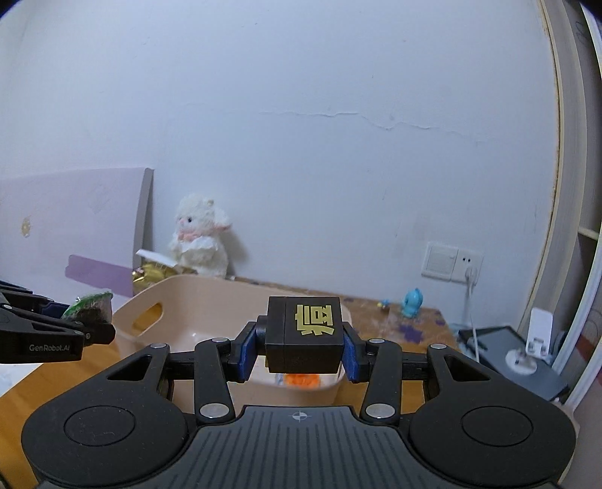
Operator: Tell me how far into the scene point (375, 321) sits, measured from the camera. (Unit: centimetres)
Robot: Its depth is about 62.2 centimetres.
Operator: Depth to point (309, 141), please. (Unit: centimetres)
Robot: The depth is 64.7 centimetres.
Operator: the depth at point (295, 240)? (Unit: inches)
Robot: About 28.6 inches.
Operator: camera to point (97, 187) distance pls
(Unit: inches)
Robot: Somewhere near 28.2 inches.
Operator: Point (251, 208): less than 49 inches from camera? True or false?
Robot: True
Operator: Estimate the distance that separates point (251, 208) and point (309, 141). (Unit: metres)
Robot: Approximately 0.228 metres.
